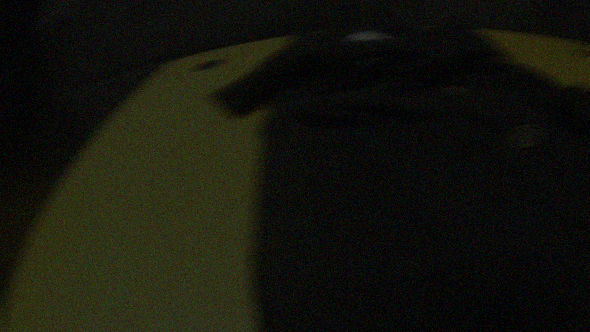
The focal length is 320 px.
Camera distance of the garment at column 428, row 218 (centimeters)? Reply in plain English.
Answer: From the lens, the garment at column 428, row 218 is about 15.7 cm away.
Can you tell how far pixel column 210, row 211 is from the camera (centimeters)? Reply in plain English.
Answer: From the viewpoint of this photo, pixel column 210, row 211 is 20.3 cm away.
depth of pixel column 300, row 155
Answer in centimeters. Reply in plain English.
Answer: In camera coordinates, pixel column 300, row 155 has a depth of 22.7 cm.
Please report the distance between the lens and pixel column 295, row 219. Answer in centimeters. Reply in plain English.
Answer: The distance between the lens and pixel column 295, row 219 is 17.7 cm.
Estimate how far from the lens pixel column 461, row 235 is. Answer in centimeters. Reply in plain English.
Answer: From the lens, pixel column 461, row 235 is about 14.3 cm away.
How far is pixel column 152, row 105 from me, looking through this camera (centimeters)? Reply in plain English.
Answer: The distance from the camera to pixel column 152, row 105 is 39.7 cm.
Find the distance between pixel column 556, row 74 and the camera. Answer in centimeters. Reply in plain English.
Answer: The z-distance from the camera to pixel column 556, row 74 is 32.3 cm.
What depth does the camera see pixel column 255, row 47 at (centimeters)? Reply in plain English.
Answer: Pixel column 255, row 47 sits 55.9 cm from the camera.
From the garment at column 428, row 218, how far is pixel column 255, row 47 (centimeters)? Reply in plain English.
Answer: The distance from the garment at column 428, row 218 to pixel column 255, row 47 is 51.7 cm.
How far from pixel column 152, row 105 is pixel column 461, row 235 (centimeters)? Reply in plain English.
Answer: Straight-line distance, pixel column 461, row 235 to pixel column 152, row 105: 40.5 cm.
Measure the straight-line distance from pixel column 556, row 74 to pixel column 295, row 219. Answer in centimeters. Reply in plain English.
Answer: Pixel column 556, row 74 and pixel column 295, row 219 are 43.9 cm apart.
